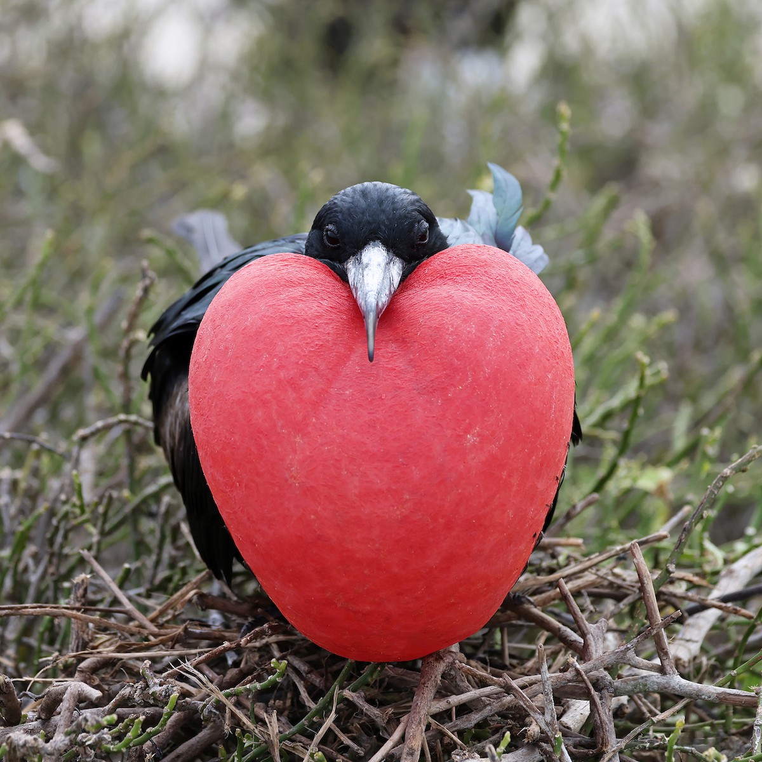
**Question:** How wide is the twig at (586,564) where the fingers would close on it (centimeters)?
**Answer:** 0.6 cm

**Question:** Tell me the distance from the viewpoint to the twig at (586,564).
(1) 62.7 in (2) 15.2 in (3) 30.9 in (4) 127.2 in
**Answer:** 3

